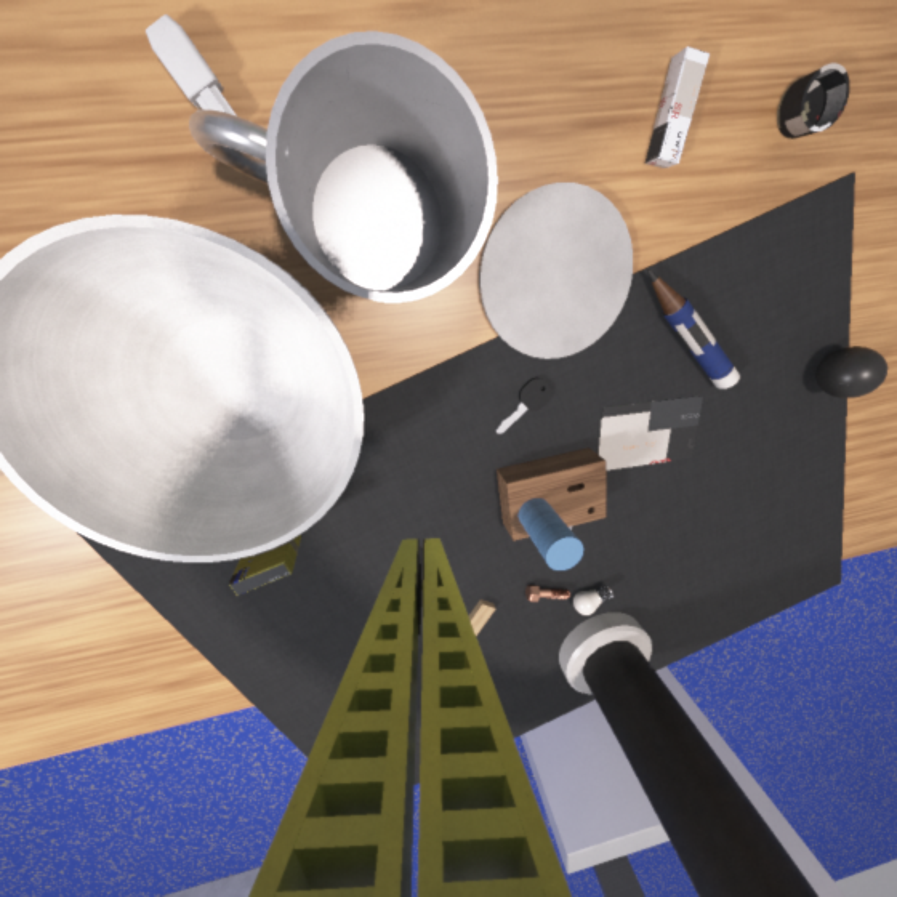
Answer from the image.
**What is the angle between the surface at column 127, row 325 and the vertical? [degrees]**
46 deg

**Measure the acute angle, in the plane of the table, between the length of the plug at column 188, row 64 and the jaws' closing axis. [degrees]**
58 deg

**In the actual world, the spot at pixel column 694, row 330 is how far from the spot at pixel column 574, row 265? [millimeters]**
99 millimeters

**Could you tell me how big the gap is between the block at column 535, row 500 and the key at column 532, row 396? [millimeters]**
30 millimeters

